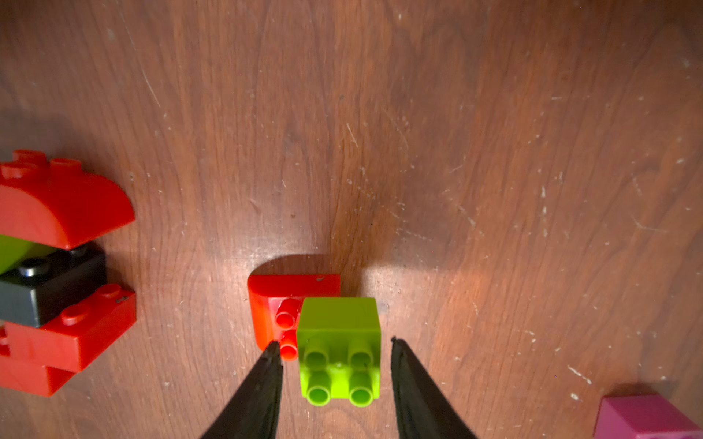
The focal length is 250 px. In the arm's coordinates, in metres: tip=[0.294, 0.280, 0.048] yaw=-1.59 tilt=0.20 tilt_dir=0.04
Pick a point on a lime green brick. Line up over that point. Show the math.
Lime green brick: pixel (338, 342)
Where the gripper would land: (340, 355)
Error right in the image ≈ -0.001 m
Error up in the image ≈ 0.010 m
Image right, in the arm's axes = (cos(yaw), sin(yaw)) = (cos(-1.59), sin(-1.59)) = (-0.019, -1.000)
Image up, in the arm's axes = (-sin(yaw), cos(yaw)) = (1.000, -0.019)
Move = error right * image right + error up * image up = -0.001 * (-0.019, -1.000) + 0.010 * (1.000, -0.019) = (0.010, 0.001) m
Target = tip + move = (0.294, 0.280) + (0.010, 0.001) = (0.304, 0.281) m
Distance to move = sqrt(0.010^2 + 0.001^2) = 0.010 m
Lined up already (within 0.02 m)? 0.010 < 0.02, so yes
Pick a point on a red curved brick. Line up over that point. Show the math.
Red curved brick: pixel (274, 300)
Where the gripper would land: (340, 355)
Error right in the image ≈ -0.031 m
Error up in the image ≈ 0.008 m
Image right, in the arm's axes = (cos(yaw), sin(yaw)) = (cos(-1.59), sin(-1.59)) = (-0.019, -1.000)
Image up, in the arm's axes = (-sin(yaw), cos(yaw)) = (1.000, -0.019)
Move = error right * image right + error up * image up = -0.031 * (-0.019, -1.000) + 0.008 * (1.000, -0.019) = (0.009, 0.031) m
Target = tip + move = (0.294, 0.280) + (0.009, 0.031) = (0.303, 0.311) m
Distance to move = sqrt(0.009^2 + 0.031^2) = 0.032 m
Lined up already (within 0.02 m)? 0.032 >= 0.02, so no
